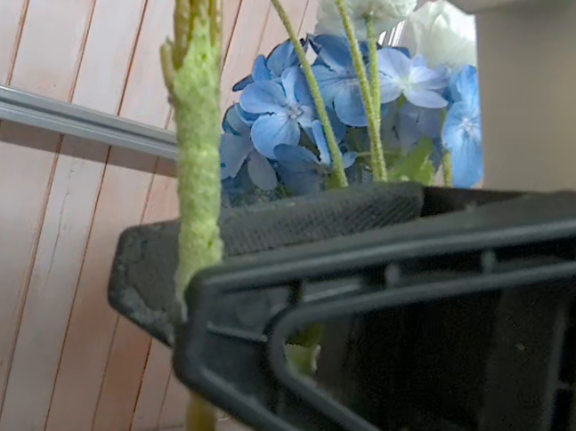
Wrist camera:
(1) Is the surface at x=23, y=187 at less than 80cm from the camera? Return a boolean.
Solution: True
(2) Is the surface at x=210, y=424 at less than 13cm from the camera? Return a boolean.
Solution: True
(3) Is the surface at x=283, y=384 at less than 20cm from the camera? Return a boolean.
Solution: True
